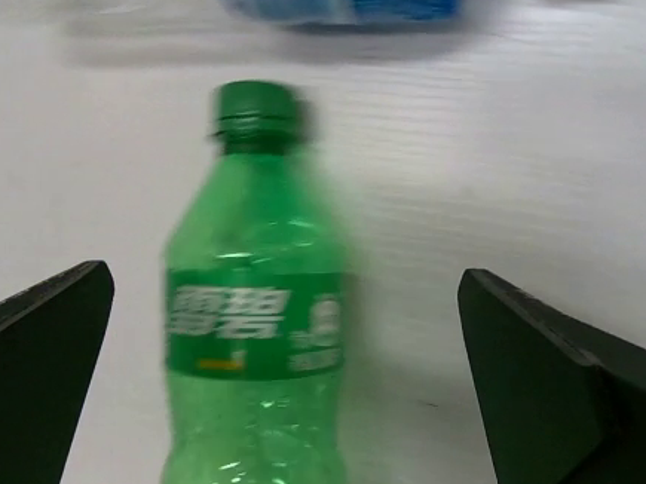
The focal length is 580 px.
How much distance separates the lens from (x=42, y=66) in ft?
0.801

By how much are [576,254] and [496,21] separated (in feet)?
0.266

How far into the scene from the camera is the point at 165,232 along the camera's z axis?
240mm

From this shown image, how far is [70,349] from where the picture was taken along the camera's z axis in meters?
0.127

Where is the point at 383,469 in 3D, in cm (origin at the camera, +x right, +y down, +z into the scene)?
(2.4, 8.9, 23.0)

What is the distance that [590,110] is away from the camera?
0.185 m

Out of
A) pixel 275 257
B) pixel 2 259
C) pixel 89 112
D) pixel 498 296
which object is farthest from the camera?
pixel 2 259

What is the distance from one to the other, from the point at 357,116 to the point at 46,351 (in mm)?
132

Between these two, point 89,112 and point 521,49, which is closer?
point 521,49

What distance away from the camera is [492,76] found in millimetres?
192

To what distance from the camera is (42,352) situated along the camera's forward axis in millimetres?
113

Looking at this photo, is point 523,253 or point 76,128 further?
point 76,128

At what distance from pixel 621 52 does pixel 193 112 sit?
151 millimetres

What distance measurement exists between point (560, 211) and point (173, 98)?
0.150 meters

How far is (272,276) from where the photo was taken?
0.169m

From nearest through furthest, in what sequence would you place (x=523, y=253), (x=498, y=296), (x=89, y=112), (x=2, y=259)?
(x=498, y=296), (x=523, y=253), (x=89, y=112), (x=2, y=259)

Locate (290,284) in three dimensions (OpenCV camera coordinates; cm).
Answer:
(-1.0, 1.2, 17.0)

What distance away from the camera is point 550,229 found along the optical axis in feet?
0.640

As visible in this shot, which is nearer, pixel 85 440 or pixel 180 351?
pixel 180 351

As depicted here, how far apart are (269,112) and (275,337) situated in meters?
0.076

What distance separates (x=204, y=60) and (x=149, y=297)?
0.335ft

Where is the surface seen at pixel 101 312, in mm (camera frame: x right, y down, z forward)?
(-56, 18, 146)

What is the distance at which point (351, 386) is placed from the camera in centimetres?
22.8
